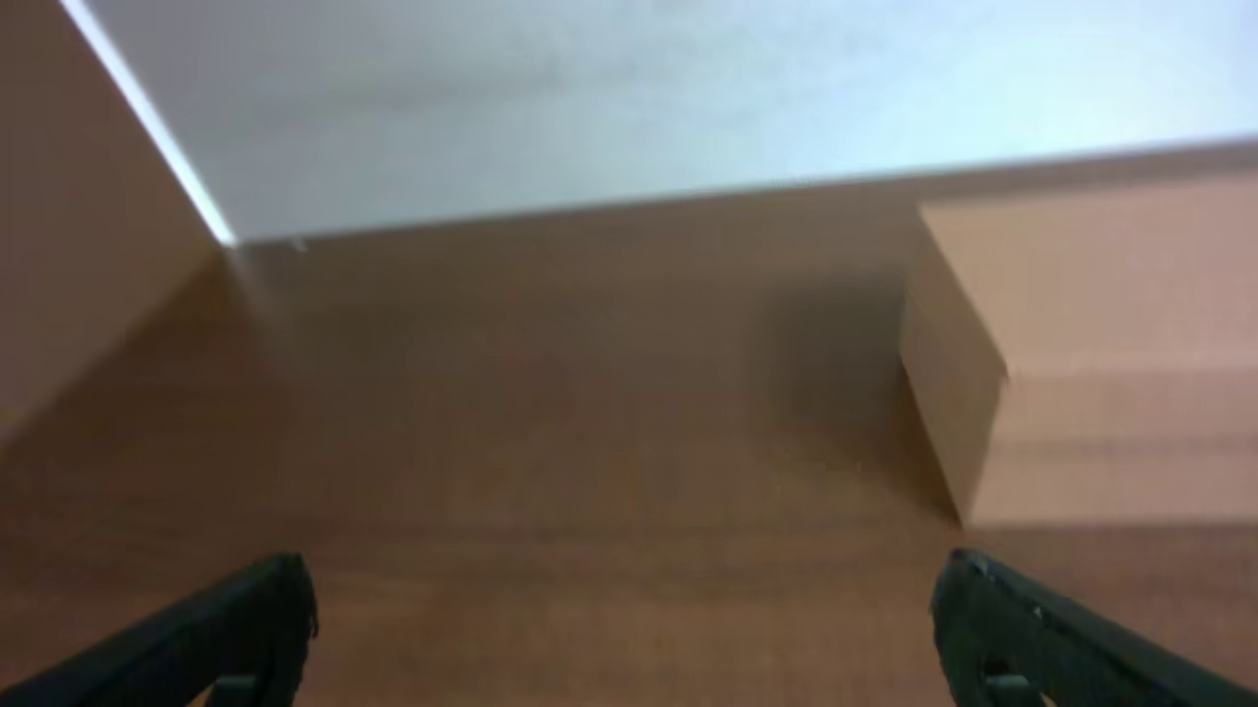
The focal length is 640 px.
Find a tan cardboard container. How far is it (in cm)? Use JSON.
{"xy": [1082, 342], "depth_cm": 24.5}
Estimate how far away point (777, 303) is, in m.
0.46
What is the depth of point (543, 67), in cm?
56.5
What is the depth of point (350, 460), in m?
0.41
